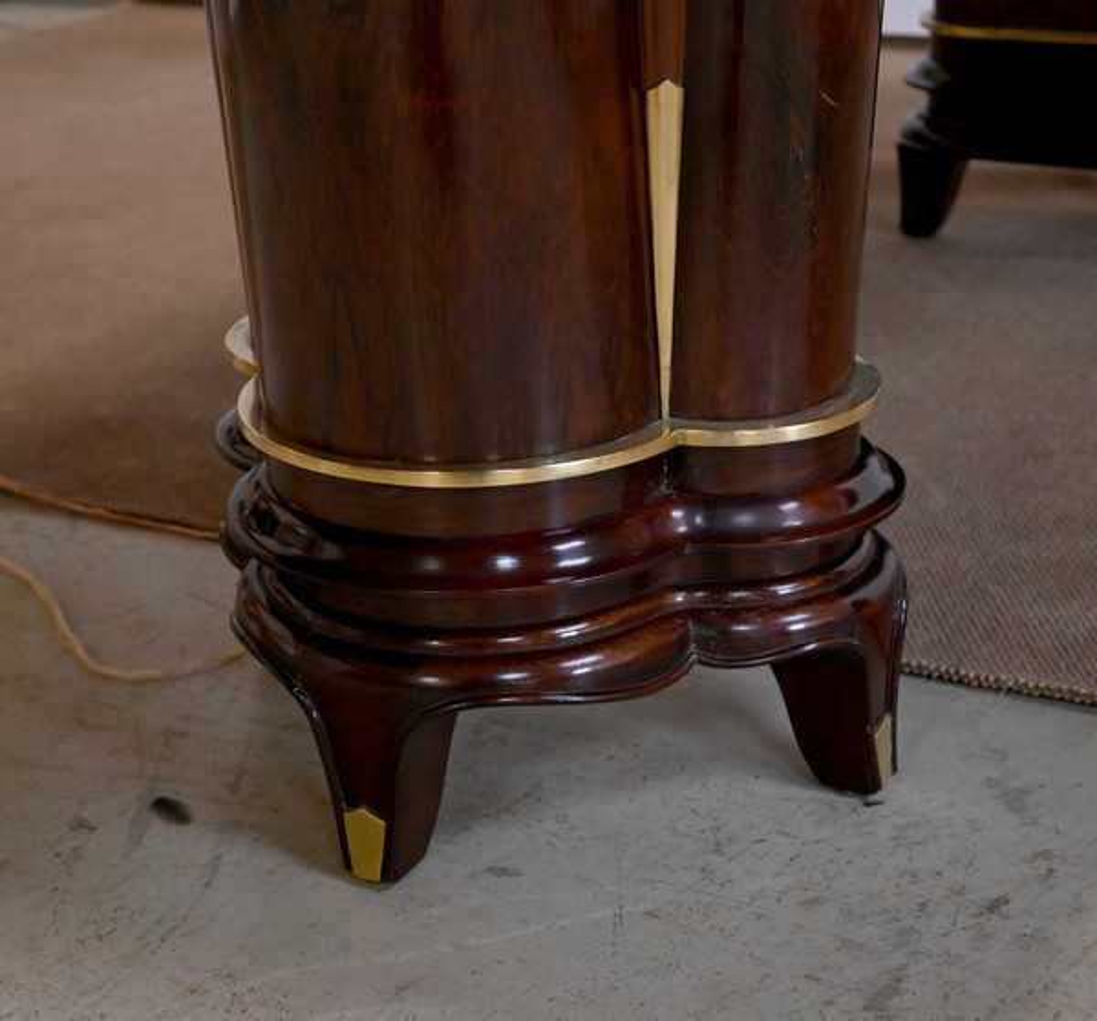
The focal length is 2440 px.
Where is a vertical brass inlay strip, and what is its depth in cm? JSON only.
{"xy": [664, 214], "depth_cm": 129.6}
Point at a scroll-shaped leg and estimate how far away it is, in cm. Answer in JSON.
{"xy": [852, 685], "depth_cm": 144.0}
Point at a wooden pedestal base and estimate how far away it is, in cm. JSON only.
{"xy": [567, 610], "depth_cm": 134.5}
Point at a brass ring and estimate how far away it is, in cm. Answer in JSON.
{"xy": [567, 463], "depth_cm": 130.5}
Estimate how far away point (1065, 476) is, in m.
1.92
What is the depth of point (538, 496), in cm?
132.2
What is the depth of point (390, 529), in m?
1.33
